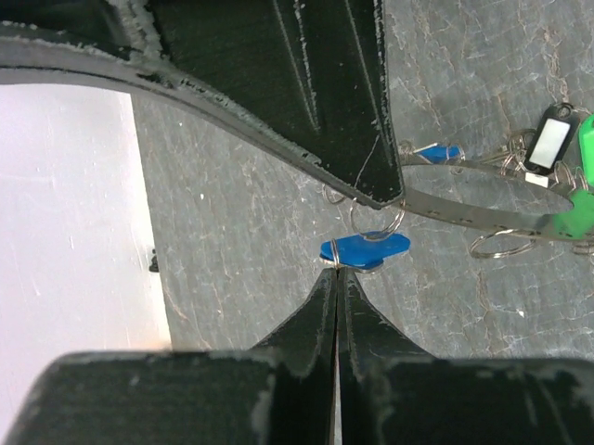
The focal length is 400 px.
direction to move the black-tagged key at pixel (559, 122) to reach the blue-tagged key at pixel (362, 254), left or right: left
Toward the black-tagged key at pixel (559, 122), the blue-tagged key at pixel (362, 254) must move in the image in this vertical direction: up.
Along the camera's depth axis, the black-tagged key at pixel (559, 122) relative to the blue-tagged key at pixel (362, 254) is farther.
